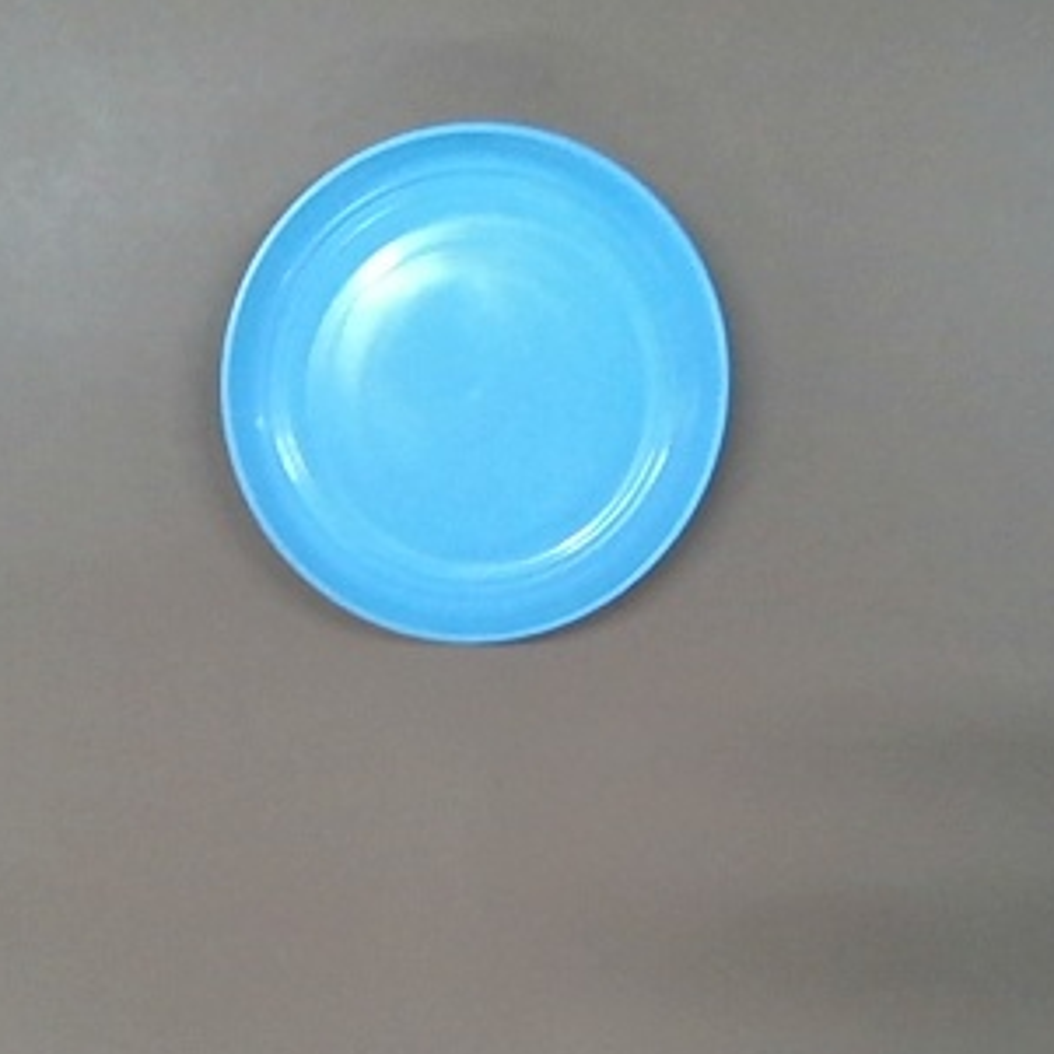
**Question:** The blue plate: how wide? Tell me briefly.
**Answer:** About 197 millimetres across.

